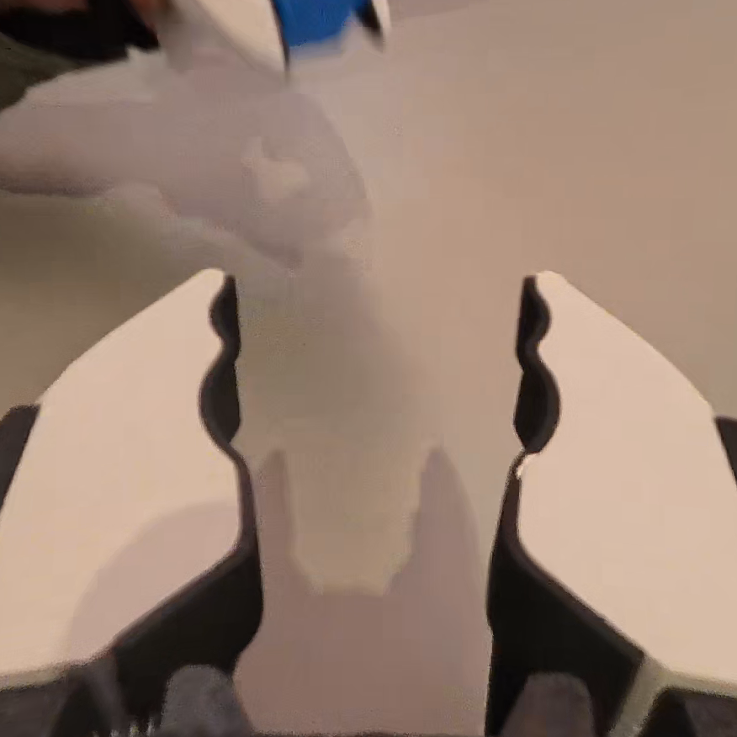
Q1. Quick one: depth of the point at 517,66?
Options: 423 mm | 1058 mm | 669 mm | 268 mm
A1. 423 mm

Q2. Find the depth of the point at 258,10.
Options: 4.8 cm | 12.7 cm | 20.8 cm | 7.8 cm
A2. 20.8 cm

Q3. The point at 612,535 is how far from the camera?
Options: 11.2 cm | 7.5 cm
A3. 7.5 cm

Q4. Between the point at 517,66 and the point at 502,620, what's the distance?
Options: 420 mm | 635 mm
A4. 420 mm

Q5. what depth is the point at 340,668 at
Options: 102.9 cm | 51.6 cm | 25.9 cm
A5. 25.9 cm

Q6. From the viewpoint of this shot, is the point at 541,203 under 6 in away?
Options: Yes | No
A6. No

